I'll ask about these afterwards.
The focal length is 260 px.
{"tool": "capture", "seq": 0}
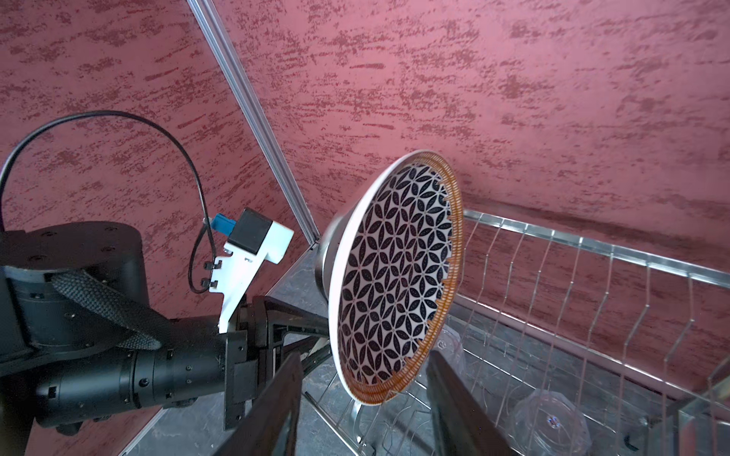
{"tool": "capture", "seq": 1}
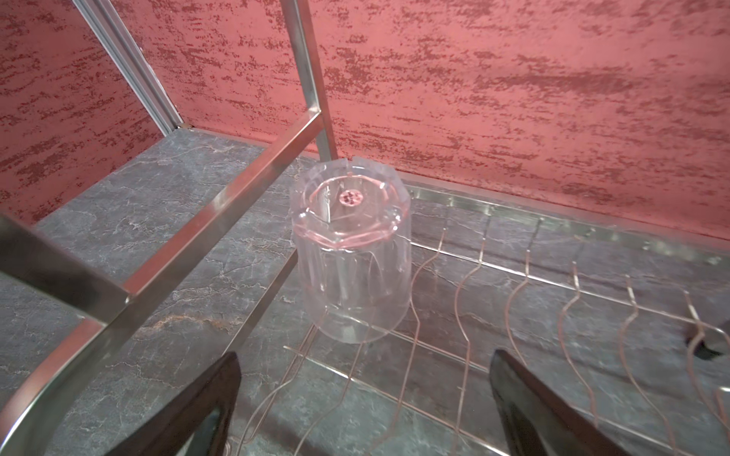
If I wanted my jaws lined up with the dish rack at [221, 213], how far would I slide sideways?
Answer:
About 6.8 cm to the left.
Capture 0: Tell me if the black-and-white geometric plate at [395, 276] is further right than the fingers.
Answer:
Yes.
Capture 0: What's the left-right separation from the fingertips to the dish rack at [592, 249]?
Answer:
Estimate: 22.6 cm to the right.
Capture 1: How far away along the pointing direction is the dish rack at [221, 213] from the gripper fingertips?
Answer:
Roughly 5.6 cm ahead of the tips.
